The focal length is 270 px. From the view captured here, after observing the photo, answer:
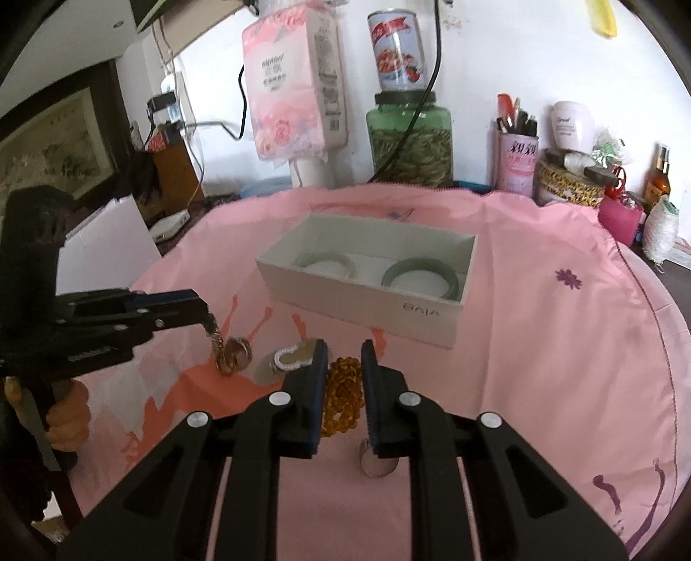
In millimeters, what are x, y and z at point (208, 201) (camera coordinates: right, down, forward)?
(-361, -218, 624)

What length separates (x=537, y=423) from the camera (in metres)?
0.119

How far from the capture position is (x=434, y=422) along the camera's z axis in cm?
6.6

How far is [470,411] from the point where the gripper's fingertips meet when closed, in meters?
0.093

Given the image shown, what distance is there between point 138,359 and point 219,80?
560 mm

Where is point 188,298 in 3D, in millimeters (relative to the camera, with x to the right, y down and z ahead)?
(-107, 11, 162)

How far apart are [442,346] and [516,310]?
3.12 inches

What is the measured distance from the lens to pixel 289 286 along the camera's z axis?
236 millimetres

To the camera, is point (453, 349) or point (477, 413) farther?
point (453, 349)

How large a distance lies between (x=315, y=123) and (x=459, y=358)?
334mm

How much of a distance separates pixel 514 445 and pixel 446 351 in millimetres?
133

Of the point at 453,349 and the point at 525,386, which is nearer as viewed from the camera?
the point at 525,386

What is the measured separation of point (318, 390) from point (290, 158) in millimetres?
365

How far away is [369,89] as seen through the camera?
339 millimetres

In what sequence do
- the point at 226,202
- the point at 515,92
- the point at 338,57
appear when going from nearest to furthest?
the point at 515,92 < the point at 338,57 < the point at 226,202

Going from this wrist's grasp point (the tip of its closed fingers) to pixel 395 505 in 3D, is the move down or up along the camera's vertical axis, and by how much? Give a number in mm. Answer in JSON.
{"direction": "down", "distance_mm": 87}

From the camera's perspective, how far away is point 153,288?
0.323m

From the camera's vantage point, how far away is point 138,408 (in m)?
0.172

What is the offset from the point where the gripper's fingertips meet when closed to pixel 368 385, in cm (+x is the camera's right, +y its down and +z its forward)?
(0.8, -0.1, -4.2)

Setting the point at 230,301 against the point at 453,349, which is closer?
the point at 453,349

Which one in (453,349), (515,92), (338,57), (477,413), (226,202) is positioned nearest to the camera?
(477,413)

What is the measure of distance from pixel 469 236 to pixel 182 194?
2.410 metres

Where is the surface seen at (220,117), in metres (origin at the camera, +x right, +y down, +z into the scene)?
(-0.279, -0.377, 0.471)

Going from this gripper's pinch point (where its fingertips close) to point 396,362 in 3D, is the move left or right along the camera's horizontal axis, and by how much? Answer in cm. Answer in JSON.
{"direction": "right", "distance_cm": 3.8}

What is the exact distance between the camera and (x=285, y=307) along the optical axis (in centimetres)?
25.1

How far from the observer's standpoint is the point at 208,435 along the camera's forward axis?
6.0cm

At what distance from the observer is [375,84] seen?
0.329 meters
